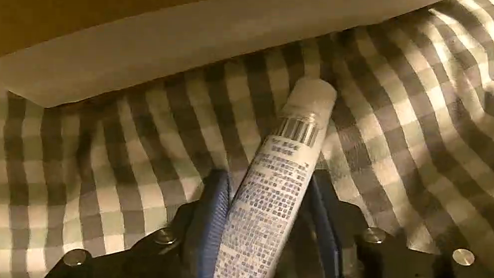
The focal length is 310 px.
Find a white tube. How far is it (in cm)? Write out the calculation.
Location: (267, 199)
Edge pixels: (235, 194), (293, 222)
Apparent size = √((293 − 235)² + (222 − 194)²) = 64 px
Real size ≈ 2.3 cm
Depth = focal length × real size / apparent size = 310 × 2.3 / 64 = 11.1 cm
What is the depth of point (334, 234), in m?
0.08
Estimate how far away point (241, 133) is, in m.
0.13
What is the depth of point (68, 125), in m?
0.12
